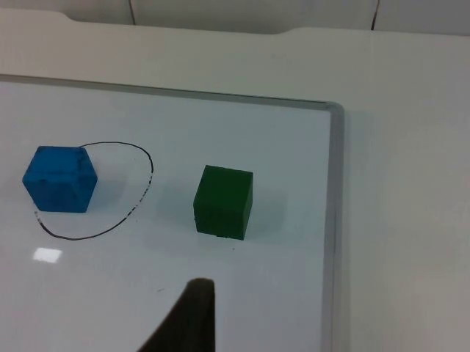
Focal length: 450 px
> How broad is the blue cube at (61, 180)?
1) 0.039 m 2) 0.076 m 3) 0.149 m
2)
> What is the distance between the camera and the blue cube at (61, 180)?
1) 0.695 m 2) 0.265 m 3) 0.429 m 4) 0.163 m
3)
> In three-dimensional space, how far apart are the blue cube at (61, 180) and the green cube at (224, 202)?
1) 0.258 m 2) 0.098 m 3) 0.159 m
3)
